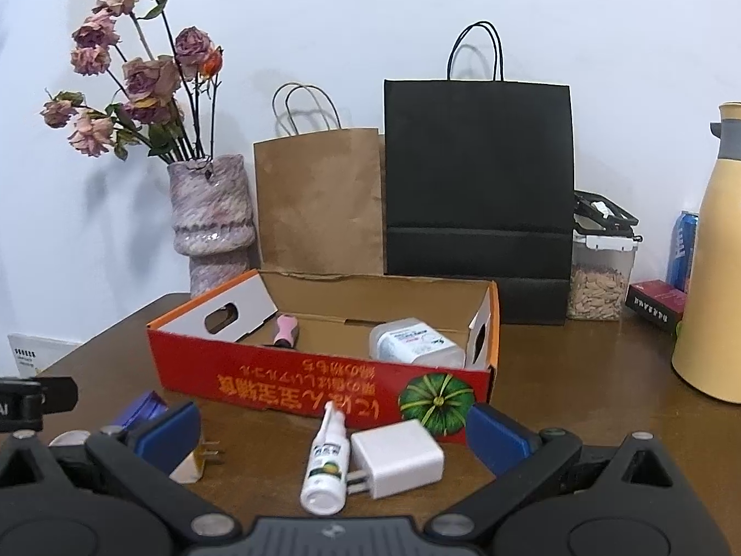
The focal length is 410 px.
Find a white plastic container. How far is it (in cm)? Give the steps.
Position in the image: (413, 344)
Endpoints: (369, 337), (458, 345)
Apparent size = sqrt((458 - 369)^2 + (345 - 337)^2) = 89 px
Real size ≈ 8.8 cm
Distance from the camera = focal length * real size / apparent size = 410 * 8.8 / 89 = 40.5 cm
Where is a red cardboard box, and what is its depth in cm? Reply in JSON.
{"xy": [334, 385], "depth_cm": 31.4}
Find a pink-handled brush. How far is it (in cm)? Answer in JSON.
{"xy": [287, 330], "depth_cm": 46.8}
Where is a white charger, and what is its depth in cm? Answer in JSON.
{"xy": [397, 459], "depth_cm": 24.8}
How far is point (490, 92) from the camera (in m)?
0.432
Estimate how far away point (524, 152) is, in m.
0.441
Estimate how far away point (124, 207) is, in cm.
73.0
